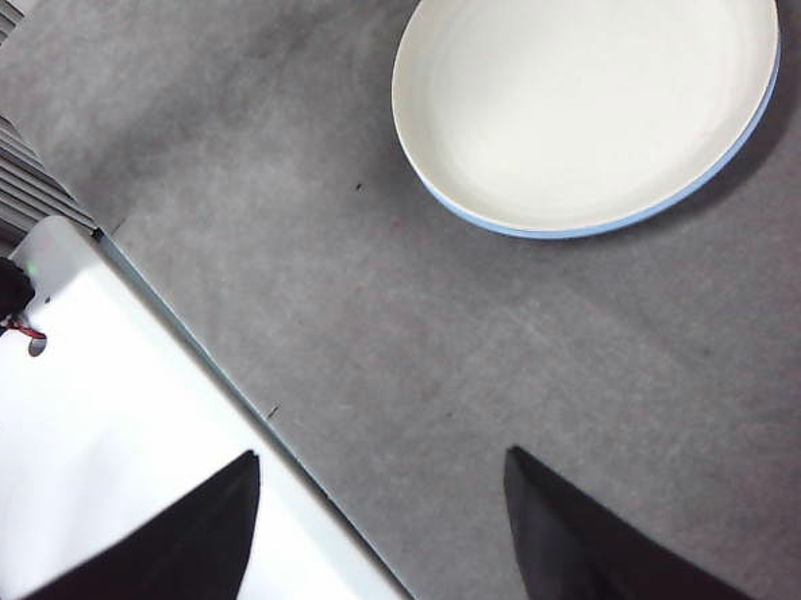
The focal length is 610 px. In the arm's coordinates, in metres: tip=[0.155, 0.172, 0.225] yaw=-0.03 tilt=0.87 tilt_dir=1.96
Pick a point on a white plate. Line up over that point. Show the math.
White plate: pixel (553, 118)
Spot straight below the gripper: (559, 536)
Offset right in the picture ≈ 0.021 m
Offset up in the picture ≈ 0.229 m
Picture right, in the arm's axes = (cos(yaw), sin(yaw)) = (cos(-0.03), sin(-0.03)) = (1.000, -0.030)
Picture up, in the arm's axes = (-sin(yaw), cos(yaw)) = (0.030, 1.000)
Move = offset right · picture right + offset up · picture up = 0.021 · (1.000, -0.030) + 0.229 · (0.030, 1.000) = (0.028, 0.228) m
New position = tip + move = (0.155, 0.172) + (0.028, 0.228) = (0.183, 0.400) m
Distance to move = √(0.028² + 0.228²) = 0.230 m
Lined up to begin with (within 0.02 m)? 0.230 ≥ 0.02, so no
